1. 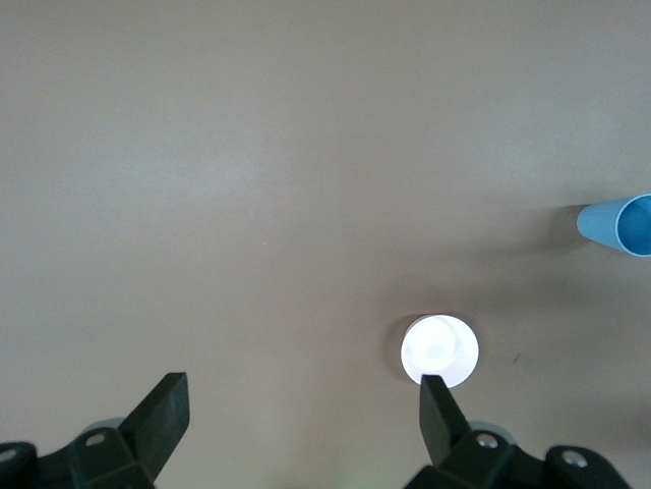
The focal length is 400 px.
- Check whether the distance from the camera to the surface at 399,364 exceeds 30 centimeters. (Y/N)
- Y
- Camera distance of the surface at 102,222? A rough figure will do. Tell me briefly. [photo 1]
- Roughly 63 centimeters.
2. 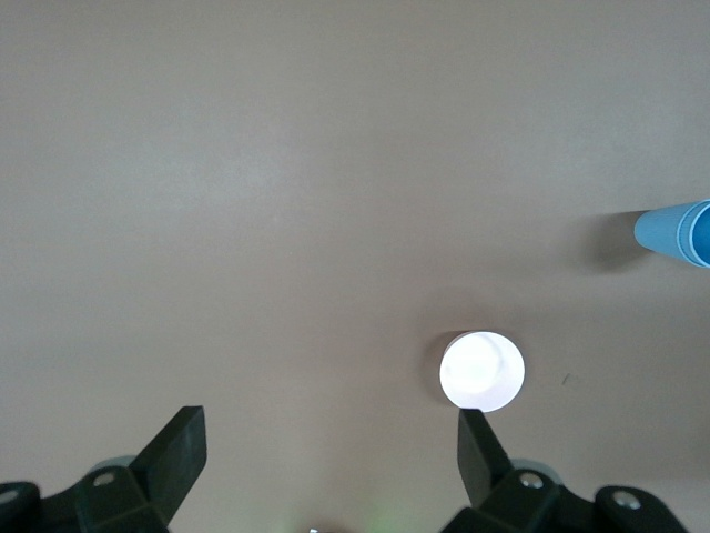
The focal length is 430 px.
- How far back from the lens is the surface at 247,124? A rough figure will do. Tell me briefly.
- That's 60 centimeters.
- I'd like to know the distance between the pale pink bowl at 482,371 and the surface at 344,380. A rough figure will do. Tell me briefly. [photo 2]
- Somewhere around 21 centimeters.
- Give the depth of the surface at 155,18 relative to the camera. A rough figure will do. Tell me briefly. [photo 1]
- The camera is 59 centimeters from the surface at 155,18.
